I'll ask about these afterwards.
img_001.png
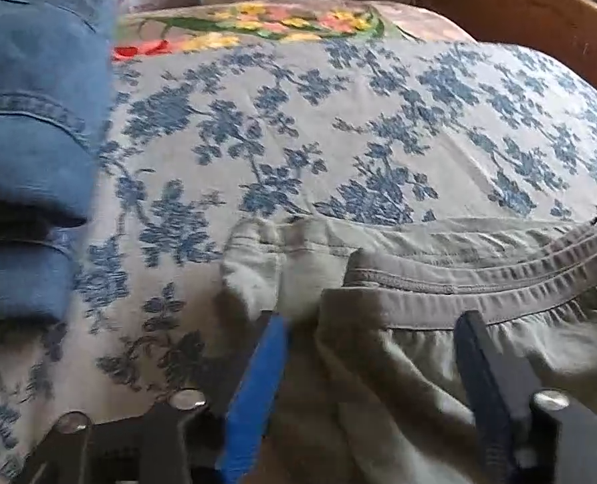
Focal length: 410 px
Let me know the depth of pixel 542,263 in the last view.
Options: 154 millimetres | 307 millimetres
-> 154 millimetres
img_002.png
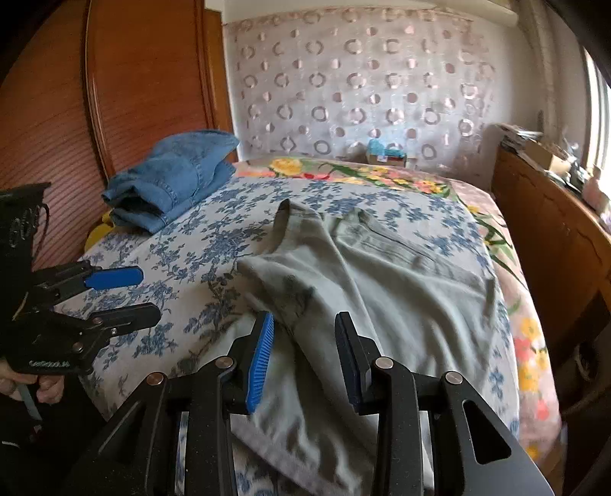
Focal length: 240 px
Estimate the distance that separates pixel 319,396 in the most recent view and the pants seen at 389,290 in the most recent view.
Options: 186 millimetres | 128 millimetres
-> 128 millimetres
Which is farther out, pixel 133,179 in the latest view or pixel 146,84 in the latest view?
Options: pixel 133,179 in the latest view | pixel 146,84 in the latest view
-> pixel 146,84 in the latest view
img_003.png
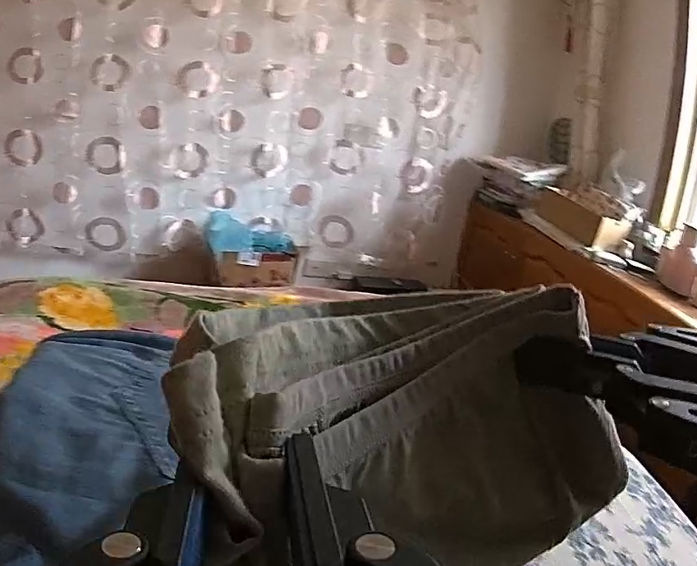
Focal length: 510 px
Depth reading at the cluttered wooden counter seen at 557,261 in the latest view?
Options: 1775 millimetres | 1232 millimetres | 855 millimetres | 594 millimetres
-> 1775 millimetres
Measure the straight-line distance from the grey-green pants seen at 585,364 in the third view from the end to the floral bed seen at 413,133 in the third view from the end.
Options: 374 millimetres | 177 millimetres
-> 177 millimetres
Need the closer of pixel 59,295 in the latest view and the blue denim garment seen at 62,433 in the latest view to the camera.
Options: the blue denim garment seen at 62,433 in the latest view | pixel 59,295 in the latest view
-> the blue denim garment seen at 62,433 in the latest view
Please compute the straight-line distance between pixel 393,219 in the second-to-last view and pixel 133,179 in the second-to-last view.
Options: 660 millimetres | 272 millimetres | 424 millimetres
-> 424 millimetres
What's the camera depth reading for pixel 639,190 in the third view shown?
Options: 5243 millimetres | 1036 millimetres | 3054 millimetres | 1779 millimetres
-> 1779 millimetres
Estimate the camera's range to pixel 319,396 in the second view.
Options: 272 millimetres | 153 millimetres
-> 153 millimetres
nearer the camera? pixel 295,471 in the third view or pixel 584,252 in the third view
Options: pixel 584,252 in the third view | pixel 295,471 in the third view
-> pixel 295,471 in the third view
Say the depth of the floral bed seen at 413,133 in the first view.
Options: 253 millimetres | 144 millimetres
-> 253 millimetres
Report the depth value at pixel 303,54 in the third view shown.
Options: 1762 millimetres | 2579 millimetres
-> 1762 millimetres
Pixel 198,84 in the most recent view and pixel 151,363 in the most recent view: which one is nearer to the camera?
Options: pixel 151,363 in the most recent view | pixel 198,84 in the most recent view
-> pixel 151,363 in the most recent view
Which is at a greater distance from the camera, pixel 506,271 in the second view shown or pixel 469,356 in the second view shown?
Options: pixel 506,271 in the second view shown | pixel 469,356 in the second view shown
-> pixel 506,271 in the second view shown
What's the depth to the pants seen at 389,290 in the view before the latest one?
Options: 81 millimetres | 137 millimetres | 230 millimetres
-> 230 millimetres
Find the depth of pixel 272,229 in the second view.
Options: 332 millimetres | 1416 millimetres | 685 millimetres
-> 332 millimetres
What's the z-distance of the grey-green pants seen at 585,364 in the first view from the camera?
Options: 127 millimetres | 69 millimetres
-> 127 millimetres
